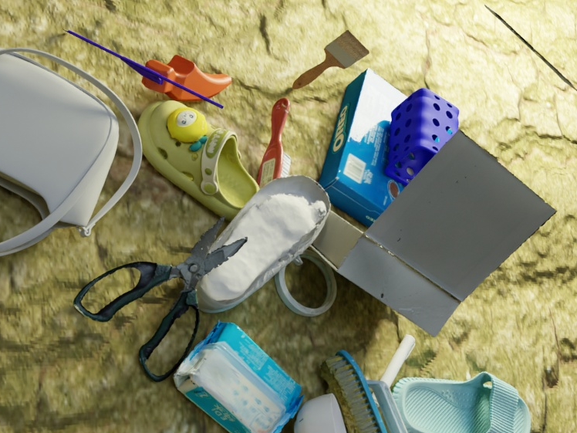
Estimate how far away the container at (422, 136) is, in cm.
103.8
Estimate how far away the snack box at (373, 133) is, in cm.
109.3
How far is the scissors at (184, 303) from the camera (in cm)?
78.8
